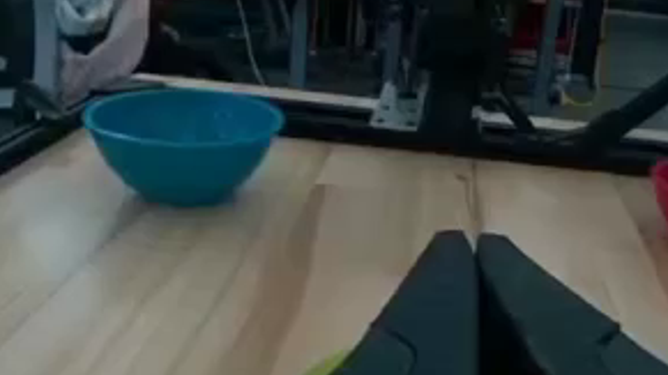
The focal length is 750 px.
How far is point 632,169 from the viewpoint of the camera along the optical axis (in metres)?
0.729

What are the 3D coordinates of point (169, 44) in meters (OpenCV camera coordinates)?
(-0.639, -0.567, 3.013)

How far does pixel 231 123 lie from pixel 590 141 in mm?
362

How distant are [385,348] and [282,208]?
0.539 m

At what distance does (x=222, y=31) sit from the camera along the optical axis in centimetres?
330.7

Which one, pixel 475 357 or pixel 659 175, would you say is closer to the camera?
pixel 475 357

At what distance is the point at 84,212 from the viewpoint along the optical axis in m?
0.583

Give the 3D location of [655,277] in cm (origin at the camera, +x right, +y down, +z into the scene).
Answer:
(23.4, 6.6, 52.2)

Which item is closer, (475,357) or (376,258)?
(475,357)

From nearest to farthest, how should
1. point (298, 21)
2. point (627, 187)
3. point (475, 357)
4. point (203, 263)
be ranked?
point (475, 357) → point (203, 263) → point (627, 187) → point (298, 21)

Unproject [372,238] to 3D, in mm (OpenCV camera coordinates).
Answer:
(30, 38, 564)

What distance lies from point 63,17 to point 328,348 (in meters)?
1.807

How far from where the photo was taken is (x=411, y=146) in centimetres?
76.1

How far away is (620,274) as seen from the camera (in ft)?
1.717

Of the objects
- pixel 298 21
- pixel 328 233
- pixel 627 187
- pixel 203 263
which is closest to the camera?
pixel 203 263

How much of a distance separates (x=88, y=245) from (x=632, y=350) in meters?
0.506

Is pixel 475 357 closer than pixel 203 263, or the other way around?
pixel 475 357

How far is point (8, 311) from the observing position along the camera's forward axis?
0.454 meters

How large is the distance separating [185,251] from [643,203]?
15.93 inches

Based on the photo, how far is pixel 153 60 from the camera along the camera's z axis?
2.766 m

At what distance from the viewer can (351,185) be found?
66.4 cm

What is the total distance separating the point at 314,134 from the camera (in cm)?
78.1

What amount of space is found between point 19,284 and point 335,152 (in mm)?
334
